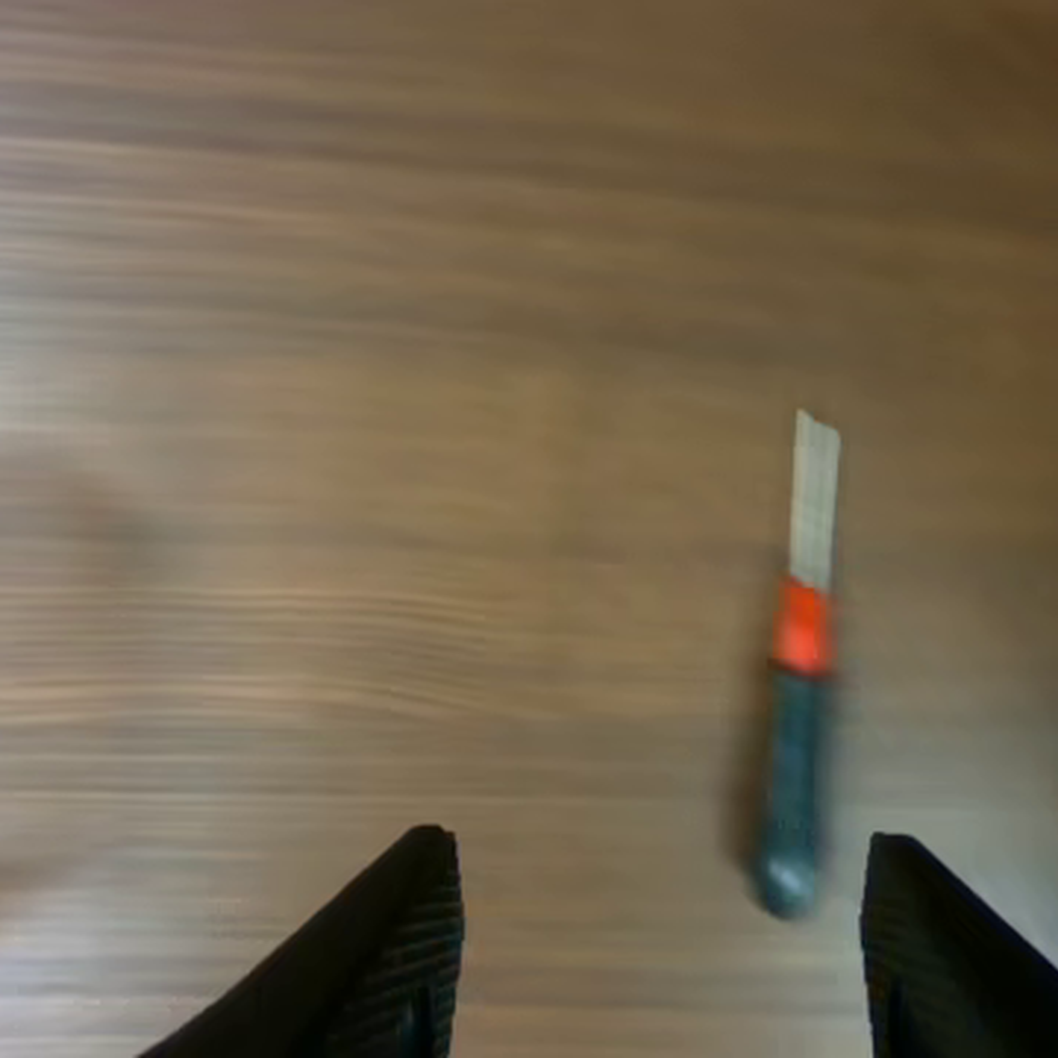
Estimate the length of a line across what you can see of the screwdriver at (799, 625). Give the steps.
Real size ≈ 14.2 cm
Edge pixels: (783, 915), (811, 419)
Apparent size = √((811 − 783)² + (915 − 419)²) = 497 px
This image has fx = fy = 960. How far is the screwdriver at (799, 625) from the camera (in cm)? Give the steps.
Distance = focal length × real size ÷ apparent size = 960 × 14.2 ÷ 497 = 27.4 cm
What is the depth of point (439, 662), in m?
0.27
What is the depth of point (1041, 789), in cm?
30.1
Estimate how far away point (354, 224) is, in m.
0.25
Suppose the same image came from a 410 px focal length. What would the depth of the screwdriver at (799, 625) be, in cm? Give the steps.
Distance = focal length × real size ÷ apparent size = 410 × 14.2 ÷ 497 = 11.7 cm
